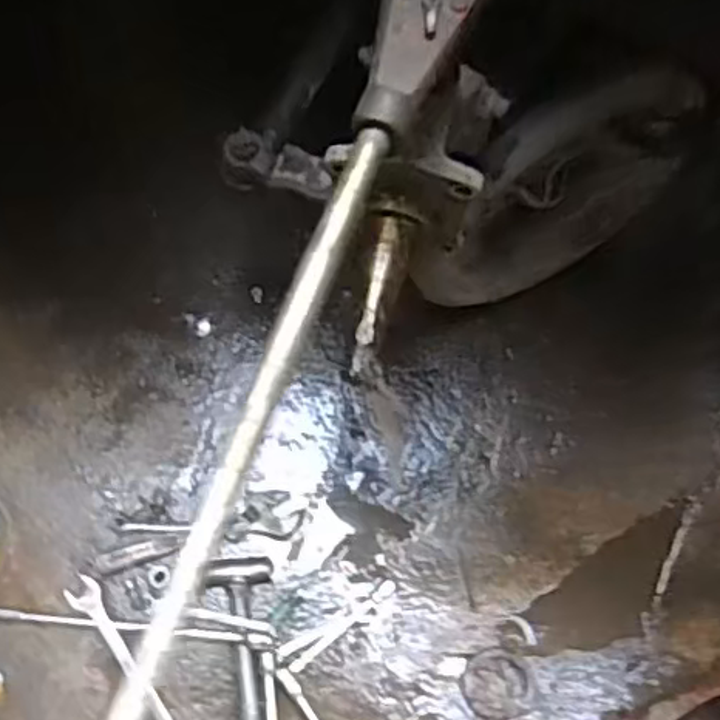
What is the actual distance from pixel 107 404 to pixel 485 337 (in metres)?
0.502

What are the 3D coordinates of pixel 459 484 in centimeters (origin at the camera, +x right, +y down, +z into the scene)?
(12.0, 16.6, 113.1)

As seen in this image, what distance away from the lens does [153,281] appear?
117.3 cm

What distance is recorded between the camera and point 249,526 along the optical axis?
108.6 centimetres

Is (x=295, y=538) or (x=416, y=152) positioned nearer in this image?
(x=416, y=152)

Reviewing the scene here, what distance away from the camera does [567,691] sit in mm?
1056

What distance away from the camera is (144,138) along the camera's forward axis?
1152 millimetres

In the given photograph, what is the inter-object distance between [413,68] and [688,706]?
0.816 m

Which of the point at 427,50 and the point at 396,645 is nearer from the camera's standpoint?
the point at 427,50

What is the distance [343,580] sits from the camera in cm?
108.6

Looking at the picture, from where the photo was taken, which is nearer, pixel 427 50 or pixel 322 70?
pixel 427 50

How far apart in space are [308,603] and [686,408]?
534mm

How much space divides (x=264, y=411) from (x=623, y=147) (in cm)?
70.8

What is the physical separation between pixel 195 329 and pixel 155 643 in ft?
2.413

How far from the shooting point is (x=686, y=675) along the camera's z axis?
106.1 centimetres

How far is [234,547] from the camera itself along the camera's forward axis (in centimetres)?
107.3

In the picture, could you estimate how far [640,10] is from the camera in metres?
0.890

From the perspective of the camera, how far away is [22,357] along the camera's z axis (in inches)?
44.59

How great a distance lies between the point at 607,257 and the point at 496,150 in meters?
0.323

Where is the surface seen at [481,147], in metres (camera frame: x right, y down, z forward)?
(0.107, -0.194, 0.920)

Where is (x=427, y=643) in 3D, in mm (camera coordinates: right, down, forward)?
(80, 360, 1073)

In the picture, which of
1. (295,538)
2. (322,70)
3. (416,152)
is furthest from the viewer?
(295,538)

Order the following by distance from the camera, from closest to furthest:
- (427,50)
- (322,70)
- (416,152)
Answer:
1. (427,50)
2. (416,152)
3. (322,70)
